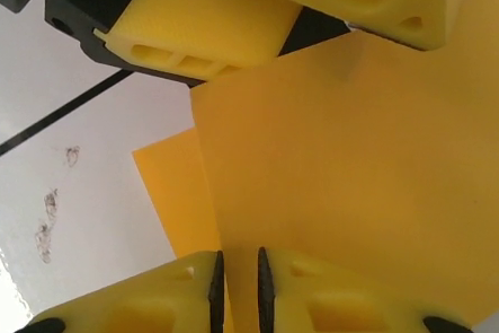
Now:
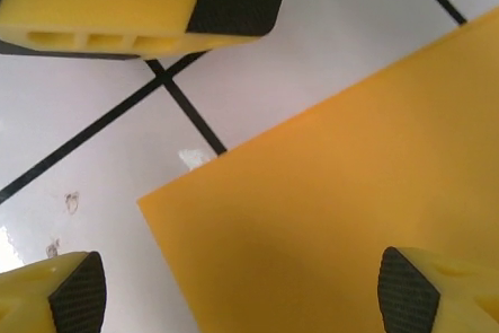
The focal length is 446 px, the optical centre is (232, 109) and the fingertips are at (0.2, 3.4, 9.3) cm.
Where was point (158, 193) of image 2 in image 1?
[152, 147]
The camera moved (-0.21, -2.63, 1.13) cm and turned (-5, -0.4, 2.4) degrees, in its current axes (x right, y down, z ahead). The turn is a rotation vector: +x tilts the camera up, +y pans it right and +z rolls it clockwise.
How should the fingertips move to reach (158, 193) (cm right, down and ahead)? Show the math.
In image 1: (152, 147)
Lens distortion: small
Corrected for the turn = (152, 147) rotated by (5, 0.4, -2.4) degrees = (156, 111)
Parallax in y = 111 - 193 = -82 px
Pixels from centre = 111 - 109 = 2 px
Depth = (focal length * move down - pixels from centre * move ahead) / parallax = (446 * (-2.63) - 2 * 1.13) / (-82) = (-1172.98 - 2.26) / (-82) = -1175.24 / (-82) = 14.3 cm
Right of the camera = (x - centre x) * depth / focal length = (158 - 232) * 14.3 / 446 = -2.4 cm
Down from the camera = (y - centre y) * depth / focal length = (193 - 109) * 14.3 / 446 = 2.7 cm
From the fingertips = (right, down, depth) - fingertips = (-2.4, 2.7, 14.3) - (0.2, 3.4, 9.3) = (-2.6, -0.7, 5.0) cm
Between the fingers? no
